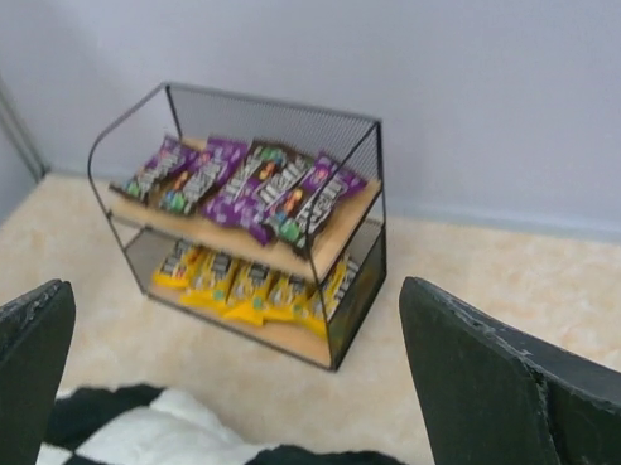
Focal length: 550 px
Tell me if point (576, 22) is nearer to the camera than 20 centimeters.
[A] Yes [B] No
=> B
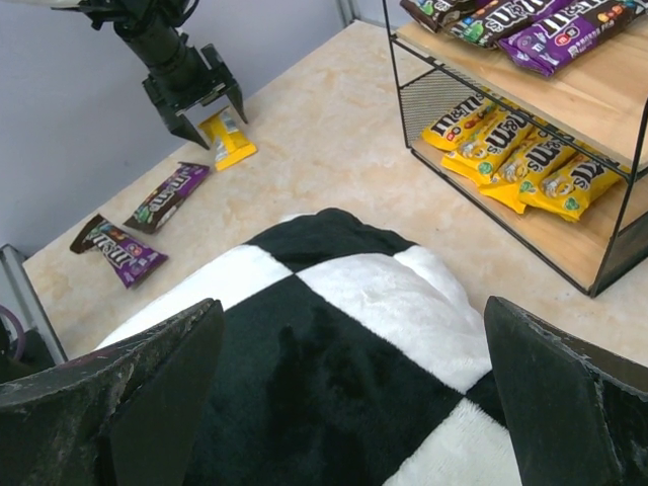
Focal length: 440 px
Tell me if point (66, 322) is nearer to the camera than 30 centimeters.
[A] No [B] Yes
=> A
